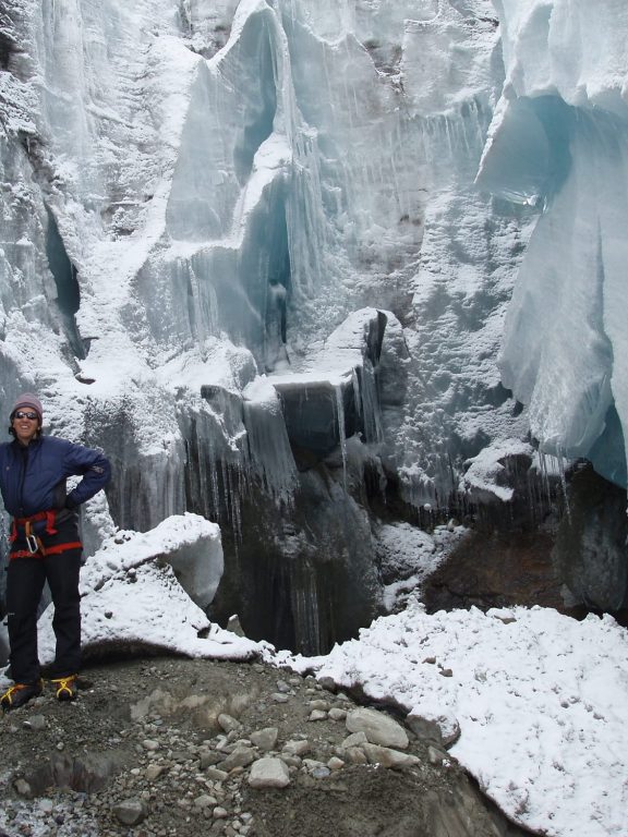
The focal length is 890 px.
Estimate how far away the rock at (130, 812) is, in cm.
400.8
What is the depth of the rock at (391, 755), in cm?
465.2
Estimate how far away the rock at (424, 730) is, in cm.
511.3
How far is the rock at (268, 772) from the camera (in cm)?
432.8
